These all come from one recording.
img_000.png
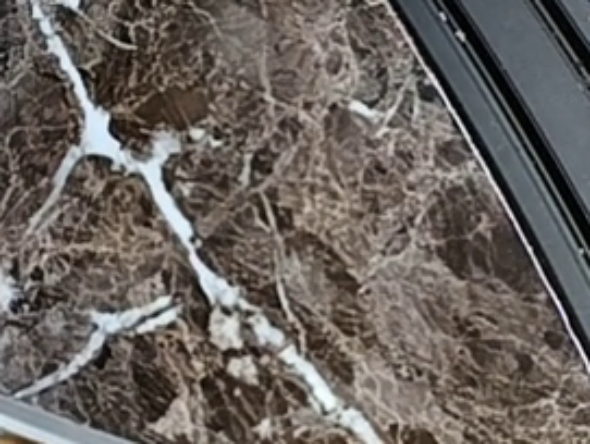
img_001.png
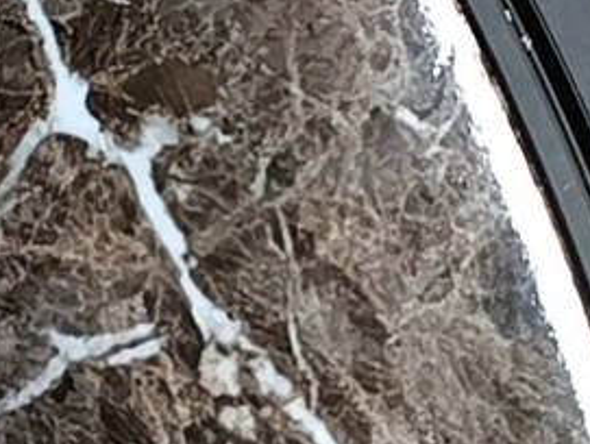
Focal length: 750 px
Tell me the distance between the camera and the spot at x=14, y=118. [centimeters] 20.3 cm.
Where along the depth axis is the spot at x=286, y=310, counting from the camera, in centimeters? 19.5 cm.
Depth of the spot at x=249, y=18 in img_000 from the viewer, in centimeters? 25.4 cm.
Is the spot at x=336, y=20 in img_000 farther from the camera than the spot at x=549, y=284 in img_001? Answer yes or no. Yes.
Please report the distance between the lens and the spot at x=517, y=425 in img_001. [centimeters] 18.9 cm.
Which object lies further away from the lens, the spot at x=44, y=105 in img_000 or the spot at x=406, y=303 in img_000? The spot at x=44, y=105 in img_000.
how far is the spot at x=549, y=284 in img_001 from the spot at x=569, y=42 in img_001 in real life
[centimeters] 6.6 cm.
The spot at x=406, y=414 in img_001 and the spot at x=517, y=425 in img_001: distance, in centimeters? 3.0 cm.
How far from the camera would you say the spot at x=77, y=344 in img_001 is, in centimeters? 19.8 cm.
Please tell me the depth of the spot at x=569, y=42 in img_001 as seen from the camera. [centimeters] 19.5 cm.
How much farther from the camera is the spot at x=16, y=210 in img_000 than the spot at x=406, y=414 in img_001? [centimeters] 7.1 cm.
